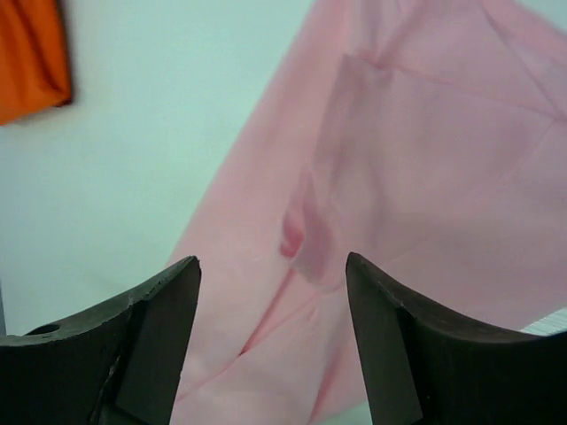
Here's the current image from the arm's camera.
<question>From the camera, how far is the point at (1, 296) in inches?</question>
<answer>26.5 in</answer>
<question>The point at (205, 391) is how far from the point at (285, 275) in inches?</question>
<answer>7.9 in</answer>
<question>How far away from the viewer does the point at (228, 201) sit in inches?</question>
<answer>12.5 in</answer>
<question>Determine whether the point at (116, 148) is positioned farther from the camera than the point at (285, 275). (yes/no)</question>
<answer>yes</answer>
